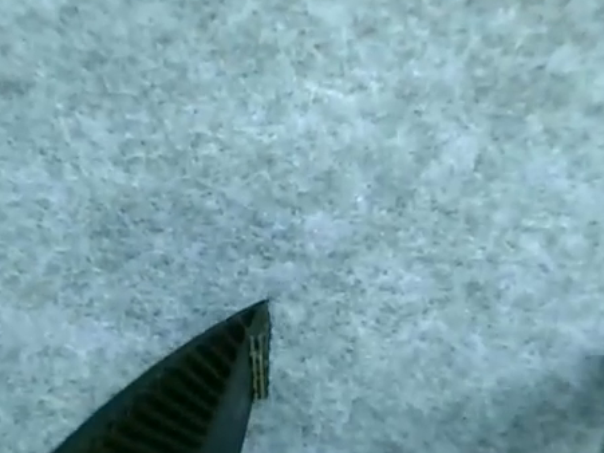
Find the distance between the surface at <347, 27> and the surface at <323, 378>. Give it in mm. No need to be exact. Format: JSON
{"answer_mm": 73}
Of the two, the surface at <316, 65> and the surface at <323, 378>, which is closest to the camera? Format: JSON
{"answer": "surface at <316, 65>"}
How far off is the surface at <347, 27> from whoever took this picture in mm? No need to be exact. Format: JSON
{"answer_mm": 107}
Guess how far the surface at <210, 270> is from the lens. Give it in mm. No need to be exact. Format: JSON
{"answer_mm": 124}
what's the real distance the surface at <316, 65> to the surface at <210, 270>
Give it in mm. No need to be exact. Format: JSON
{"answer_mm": 46}
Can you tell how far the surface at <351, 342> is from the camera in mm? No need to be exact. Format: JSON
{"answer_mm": 129}
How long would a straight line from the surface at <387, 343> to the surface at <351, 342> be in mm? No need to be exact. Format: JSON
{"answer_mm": 8}
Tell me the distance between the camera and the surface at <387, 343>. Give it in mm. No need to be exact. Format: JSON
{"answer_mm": 129}
